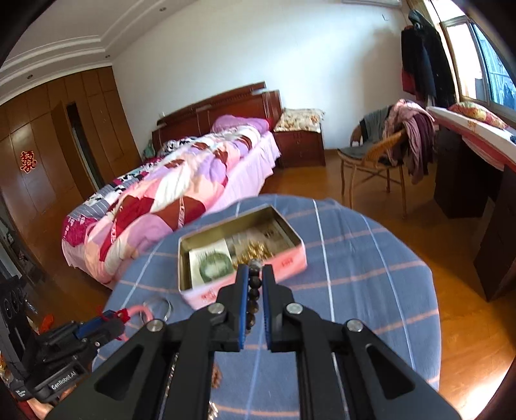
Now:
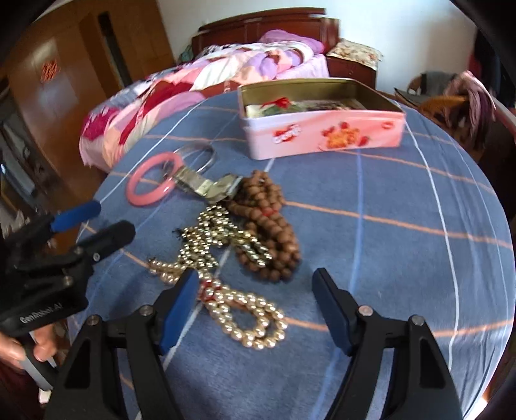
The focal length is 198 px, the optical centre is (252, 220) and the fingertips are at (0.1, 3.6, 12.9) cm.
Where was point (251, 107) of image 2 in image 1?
[192, 253]
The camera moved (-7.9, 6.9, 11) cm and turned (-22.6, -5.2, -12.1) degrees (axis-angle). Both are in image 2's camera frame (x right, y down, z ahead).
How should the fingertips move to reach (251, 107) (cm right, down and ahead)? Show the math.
In image 1: (192, 253)
Lens distortion: too large to triangulate
Depth ≈ 27.6 cm
Right of the camera ≈ -0.1 cm
Down from the camera ≈ -17.7 cm
From the fingertips = (right, down, depth) − fingertips = (-0.1, -17.7, 27.6) − (0.1, 3.6, 12.9) = (-0.2, -21.3, 14.7) cm
Would closing now pinch that exact spot? no
